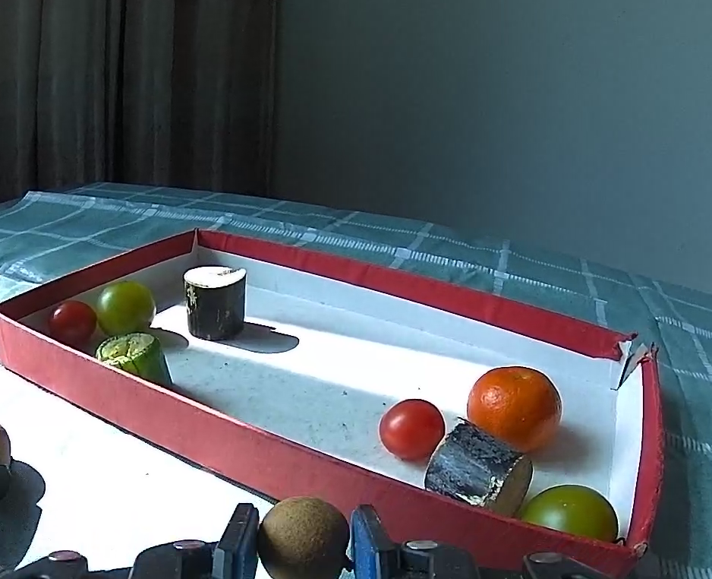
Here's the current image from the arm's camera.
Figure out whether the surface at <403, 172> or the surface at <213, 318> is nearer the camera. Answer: surface at <213, 318>
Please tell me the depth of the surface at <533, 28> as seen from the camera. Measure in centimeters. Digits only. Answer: 102.4
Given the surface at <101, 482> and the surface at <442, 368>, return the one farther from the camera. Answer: surface at <442, 368>
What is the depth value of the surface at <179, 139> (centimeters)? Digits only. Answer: 122.2
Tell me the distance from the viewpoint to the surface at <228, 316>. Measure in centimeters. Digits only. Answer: 31.6
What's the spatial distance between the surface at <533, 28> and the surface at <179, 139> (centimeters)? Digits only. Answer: 79.7
